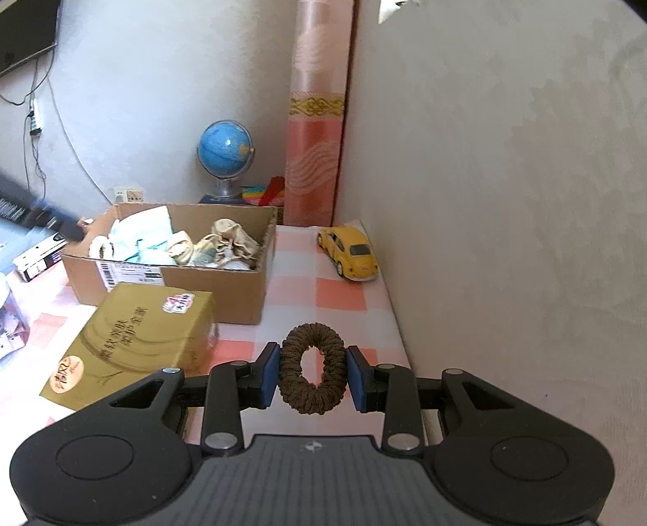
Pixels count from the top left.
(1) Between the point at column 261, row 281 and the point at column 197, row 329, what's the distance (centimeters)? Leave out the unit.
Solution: 7.7
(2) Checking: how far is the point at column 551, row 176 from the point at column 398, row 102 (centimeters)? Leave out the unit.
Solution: 28.8
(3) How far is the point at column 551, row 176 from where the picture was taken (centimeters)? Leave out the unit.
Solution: 11.5
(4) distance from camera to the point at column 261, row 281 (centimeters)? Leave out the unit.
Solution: 26.3
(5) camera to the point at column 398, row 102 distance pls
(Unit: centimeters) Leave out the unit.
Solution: 35.1
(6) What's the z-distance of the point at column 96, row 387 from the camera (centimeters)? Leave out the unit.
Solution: 13.7
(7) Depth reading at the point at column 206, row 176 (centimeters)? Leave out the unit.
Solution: 121.1
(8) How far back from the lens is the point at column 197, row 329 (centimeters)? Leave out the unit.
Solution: 20.2
